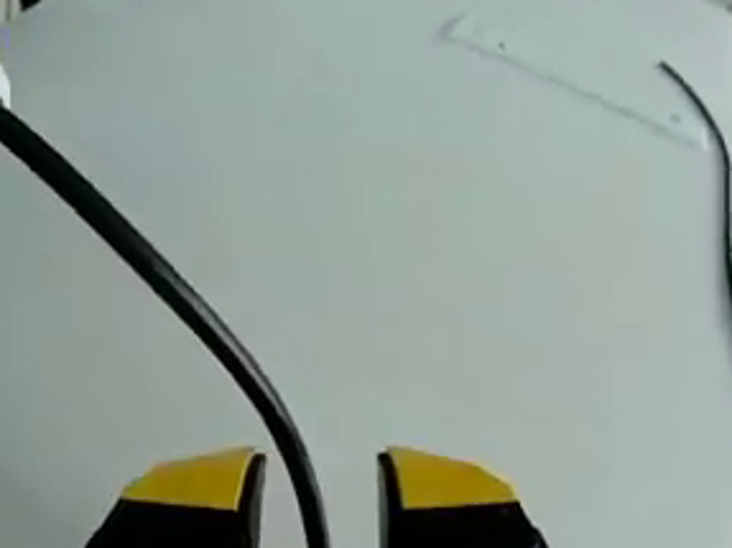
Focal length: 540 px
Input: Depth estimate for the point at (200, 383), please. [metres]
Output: It's 0.257 metres away.
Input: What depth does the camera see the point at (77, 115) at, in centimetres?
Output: Around 37.8 centimetres.
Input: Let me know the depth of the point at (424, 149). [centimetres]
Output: It's about 39.3 centimetres away.
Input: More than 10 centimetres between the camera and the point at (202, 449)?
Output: yes
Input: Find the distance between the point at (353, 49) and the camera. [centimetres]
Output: That's 47.8 centimetres.
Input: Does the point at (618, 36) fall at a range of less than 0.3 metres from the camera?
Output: no
